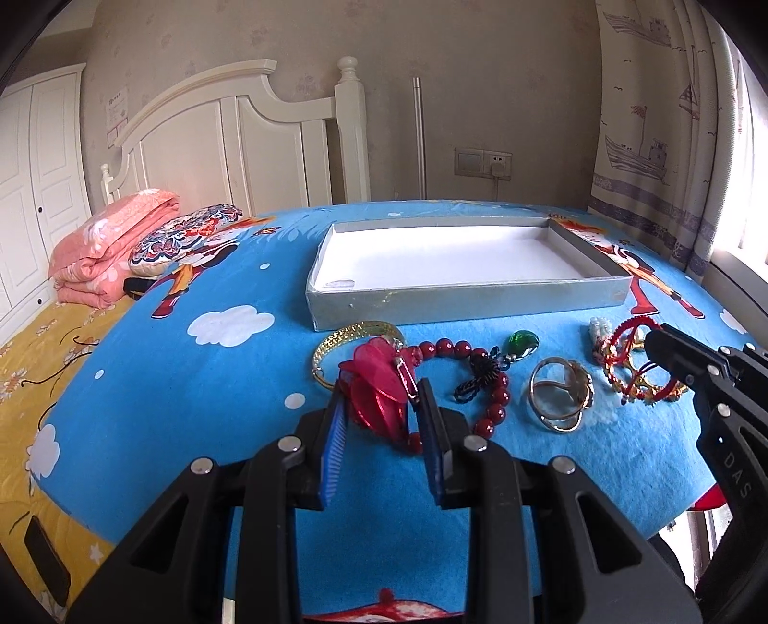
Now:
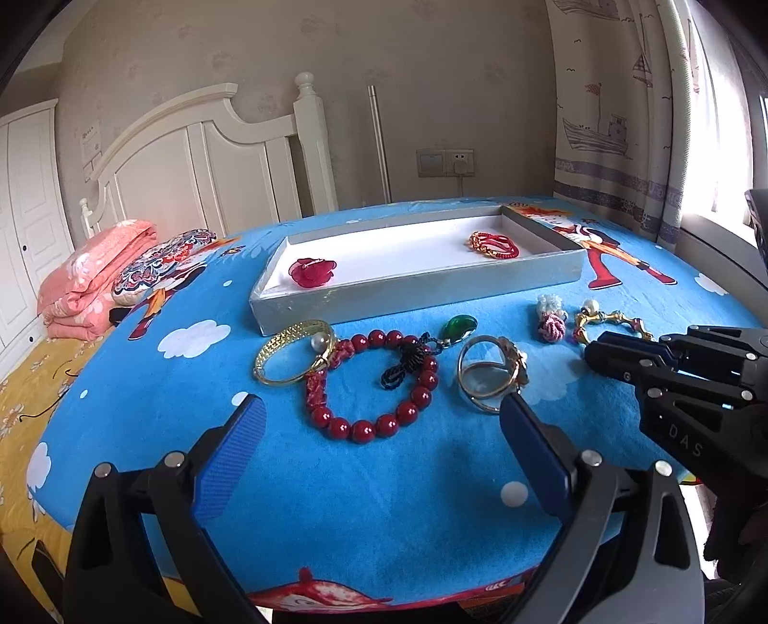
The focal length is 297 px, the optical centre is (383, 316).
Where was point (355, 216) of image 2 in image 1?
[396, 209]
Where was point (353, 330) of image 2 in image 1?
[416, 335]
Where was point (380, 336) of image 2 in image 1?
[449, 346]
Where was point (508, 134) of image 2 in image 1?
[547, 143]
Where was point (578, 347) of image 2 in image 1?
[623, 372]
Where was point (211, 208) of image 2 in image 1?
[238, 184]
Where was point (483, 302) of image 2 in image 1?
[539, 318]
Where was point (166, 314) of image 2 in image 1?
[195, 293]
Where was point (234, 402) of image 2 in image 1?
[288, 405]
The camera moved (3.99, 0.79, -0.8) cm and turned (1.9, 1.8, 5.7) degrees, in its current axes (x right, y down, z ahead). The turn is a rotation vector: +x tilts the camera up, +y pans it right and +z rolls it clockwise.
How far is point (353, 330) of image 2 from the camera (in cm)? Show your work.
In image 1: (416, 335)
Lens distortion: small
Corrected for the turn = (416, 335) rotated by (-1.9, -1.8, -5.7) degrees = (409, 342)
Parallax in x = 409 - 353 = 56 px
Pixels from centre = 409 - 383 = 26 px
Depth = (focal length * move right - pixels from centre * move ahead) / parallax = (297 * 3.99 - 26 * (-0.8)) / 56 = (1185.03 - (-20.8)) / 56 = 1205.83 / 56 = 21.5 cm
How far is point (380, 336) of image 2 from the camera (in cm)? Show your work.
In image 1: (449, 346)
Lens distortion: small
Corrected for the turn = (449, 346) rotated by (-1.9, -1.8, -5.7) degrees = (443, 350)
Parallax in x = 443 - 380 = 63 px
Pixels from centre = 443 - 383 = 60 px
Depth = (focal length * move right - pixels from centre * move ahead) / parallax = (297 * 3.99 - 60 * (-0.8)) / 63 = (1185.03 - (-48)) / 63 = 1233.03 / 63 = 19.6 cm
